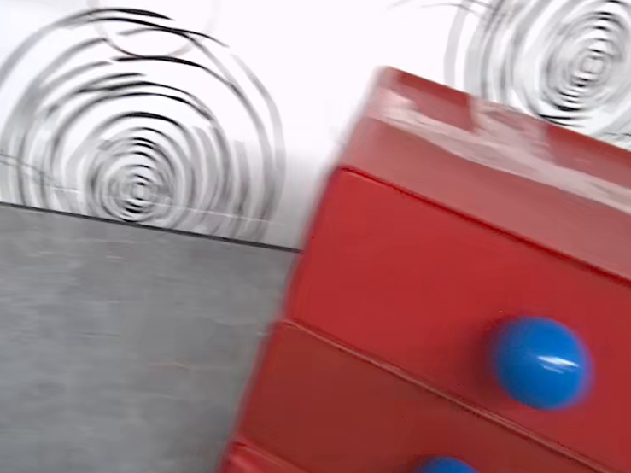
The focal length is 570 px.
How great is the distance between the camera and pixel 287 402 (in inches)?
10.86

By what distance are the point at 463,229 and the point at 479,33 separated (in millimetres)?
459

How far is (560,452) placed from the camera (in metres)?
0.260

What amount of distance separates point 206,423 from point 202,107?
0.299 meters

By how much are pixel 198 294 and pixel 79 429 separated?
17.2cm

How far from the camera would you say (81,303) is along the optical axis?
439 millimetres

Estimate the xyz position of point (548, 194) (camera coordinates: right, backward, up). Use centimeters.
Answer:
(9.8, -27.8, 1.9)

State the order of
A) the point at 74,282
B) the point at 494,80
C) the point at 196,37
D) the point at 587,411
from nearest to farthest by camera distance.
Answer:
the point at 587,411, the point at 74,282, the point at 196,37, the point at 494,80

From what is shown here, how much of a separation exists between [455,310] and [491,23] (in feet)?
1.532

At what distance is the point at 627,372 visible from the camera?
0.241m

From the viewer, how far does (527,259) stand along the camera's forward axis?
0.229m

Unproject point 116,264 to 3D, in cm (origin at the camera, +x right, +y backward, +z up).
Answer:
(-18.0, -49.4, -2.4)

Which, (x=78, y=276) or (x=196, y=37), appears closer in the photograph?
(x=78, y=276)

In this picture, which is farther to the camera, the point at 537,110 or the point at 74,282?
the point at 537,110

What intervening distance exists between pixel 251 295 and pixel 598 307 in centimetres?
33.8

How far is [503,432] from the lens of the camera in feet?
0.861

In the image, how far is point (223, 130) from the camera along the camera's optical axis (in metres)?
0.586

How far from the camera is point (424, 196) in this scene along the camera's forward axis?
0.228m

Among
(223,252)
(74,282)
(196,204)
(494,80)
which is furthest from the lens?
(494,80)

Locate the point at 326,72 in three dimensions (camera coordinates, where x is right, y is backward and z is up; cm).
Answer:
(0.7, -59.5, 15.9)

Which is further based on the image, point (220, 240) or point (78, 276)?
point (220, 240)

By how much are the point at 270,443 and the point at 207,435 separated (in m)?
0.116

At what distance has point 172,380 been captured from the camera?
1.356ft
